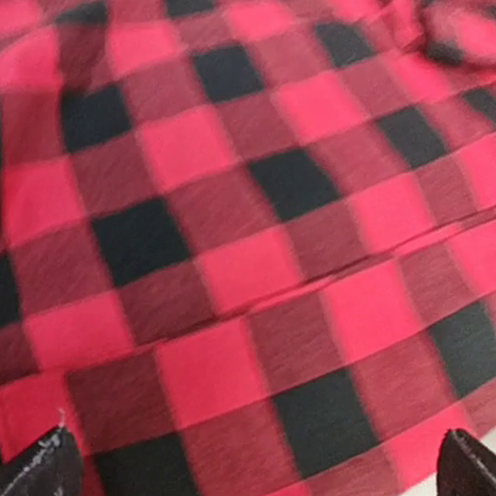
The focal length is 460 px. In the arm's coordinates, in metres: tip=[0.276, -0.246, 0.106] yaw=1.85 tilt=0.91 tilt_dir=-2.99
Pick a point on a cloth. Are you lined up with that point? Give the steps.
Cloth: pixel (267, 215)
Going straight down, the gripper lands at: (224, 450)
Error right in the image ≈ 0.017 m
Error up in the image ≈ 0.107 m
Image right, in the arm's axes = (cos(yaw), sin(yaw)) = (cos(1.85), sin(1.85)) = (-0.276, 0.961)
Image up, in the arm's axes = (-sin(yaw), cos(yaw)) = (-0.961, -0.276)
Move = error right * image right + error up * image up = 0.017 * (-0.276, 0.961) + 0.107 * (-0.961, -0.276) = (-0.108, -0.013) m
New position = tip + move = (0.276, -0.246) + (-0.108, -0.013) = (0.168, -0.259) m
Distance to move = sqrt((-0.108)^2 + (-0.013)^2) = 0.109 m
Lined up (within 0.02 m)? 0.109 >= 0.02, so no
